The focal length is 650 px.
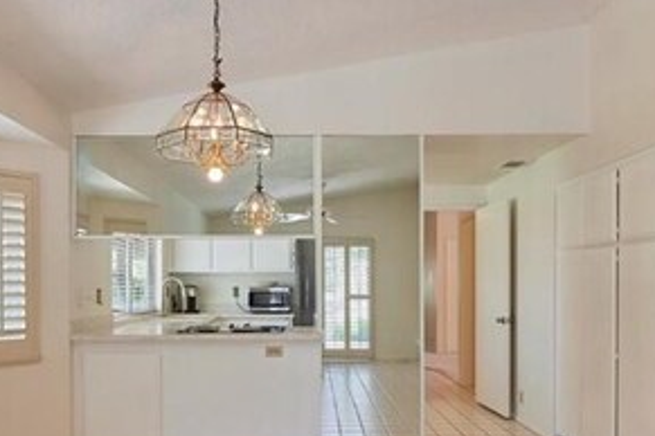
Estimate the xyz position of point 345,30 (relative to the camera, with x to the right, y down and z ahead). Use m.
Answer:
(0.11, -1.13, 4.06)

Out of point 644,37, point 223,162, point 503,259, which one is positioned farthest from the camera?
point 503,259

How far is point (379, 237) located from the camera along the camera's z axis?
4.96 metres

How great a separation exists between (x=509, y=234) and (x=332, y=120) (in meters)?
2.16

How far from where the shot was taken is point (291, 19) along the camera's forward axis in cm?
377

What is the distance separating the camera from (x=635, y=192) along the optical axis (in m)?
3.90

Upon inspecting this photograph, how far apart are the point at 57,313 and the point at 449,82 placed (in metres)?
3.18

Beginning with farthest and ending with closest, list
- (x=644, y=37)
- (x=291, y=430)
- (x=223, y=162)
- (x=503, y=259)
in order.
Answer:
(x=503, y=259)
(x=291, y=430)
(x=644, y=37)
(x=223, y=162)

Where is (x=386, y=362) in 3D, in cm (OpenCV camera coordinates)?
(47, 117, 514)

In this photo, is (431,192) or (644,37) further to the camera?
(431,192)

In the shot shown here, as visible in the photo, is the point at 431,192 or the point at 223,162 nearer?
the point at 223,162

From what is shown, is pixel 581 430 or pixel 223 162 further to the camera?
pixel 581 430

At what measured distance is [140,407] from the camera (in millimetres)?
4555

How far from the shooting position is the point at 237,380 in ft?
15.1

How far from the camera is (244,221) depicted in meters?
4.76

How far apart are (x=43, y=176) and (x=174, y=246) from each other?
1.10 meters

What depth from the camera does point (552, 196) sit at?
516 centimetres

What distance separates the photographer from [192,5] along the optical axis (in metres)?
3.38

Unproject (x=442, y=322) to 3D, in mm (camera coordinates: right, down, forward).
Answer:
(1944, 1789, 10846)

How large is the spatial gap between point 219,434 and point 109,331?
3.63ft

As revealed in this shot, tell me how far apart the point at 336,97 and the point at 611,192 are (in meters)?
1.99

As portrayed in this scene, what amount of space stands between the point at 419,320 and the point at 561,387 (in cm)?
124

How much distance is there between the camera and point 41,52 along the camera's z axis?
145 inches
